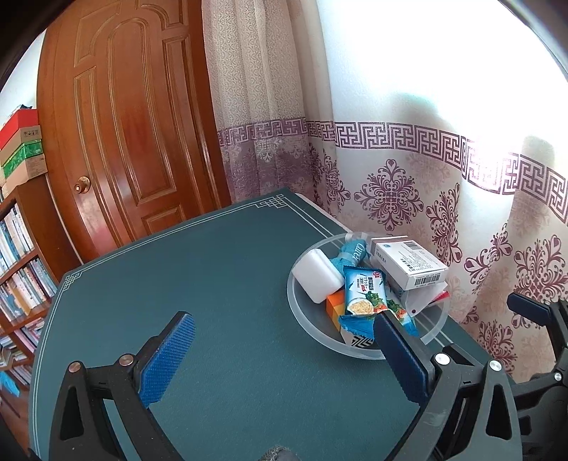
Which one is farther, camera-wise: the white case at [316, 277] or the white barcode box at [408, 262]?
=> white case
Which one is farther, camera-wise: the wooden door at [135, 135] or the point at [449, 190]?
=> wooden door at [135, 135]
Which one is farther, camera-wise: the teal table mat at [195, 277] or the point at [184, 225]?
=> point at [184, 225]
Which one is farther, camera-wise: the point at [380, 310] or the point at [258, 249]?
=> point at [258, 249]
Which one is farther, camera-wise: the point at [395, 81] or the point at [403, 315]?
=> point at [395, 81]
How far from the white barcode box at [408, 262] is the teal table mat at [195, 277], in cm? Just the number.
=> 33.7
